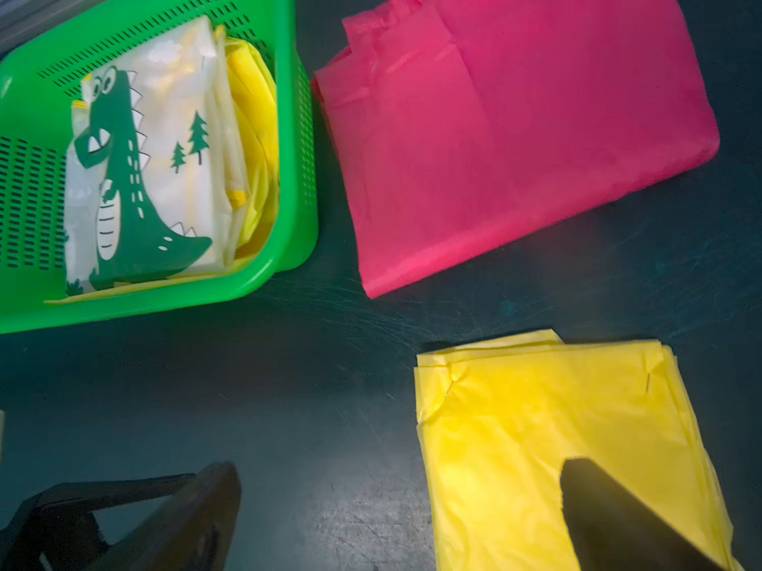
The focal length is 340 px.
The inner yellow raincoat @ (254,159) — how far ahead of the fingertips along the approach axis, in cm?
~28.9 centimeters
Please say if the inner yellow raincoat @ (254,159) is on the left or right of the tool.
left
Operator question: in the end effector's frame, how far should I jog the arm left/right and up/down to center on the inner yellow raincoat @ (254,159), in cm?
13.3 centimeters left, 5.1 centimeters up
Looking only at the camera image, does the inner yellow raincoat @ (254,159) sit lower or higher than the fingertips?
higher
